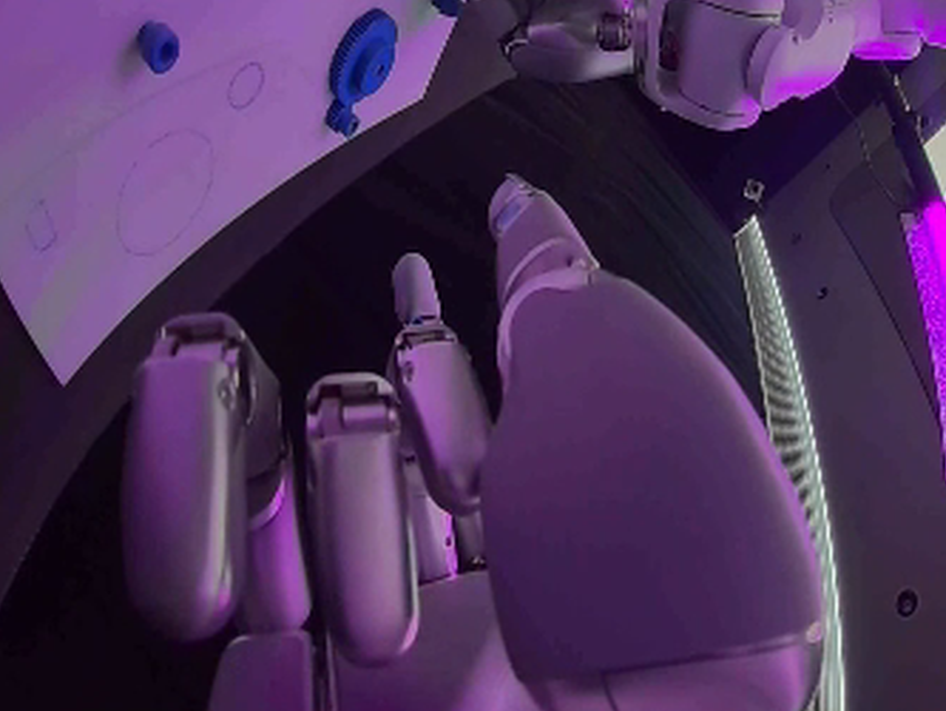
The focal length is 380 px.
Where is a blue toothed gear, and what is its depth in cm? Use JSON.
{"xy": [362, 58], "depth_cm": 22.1}
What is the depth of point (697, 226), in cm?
221.5
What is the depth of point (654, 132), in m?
2.371
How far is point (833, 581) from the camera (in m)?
0.987
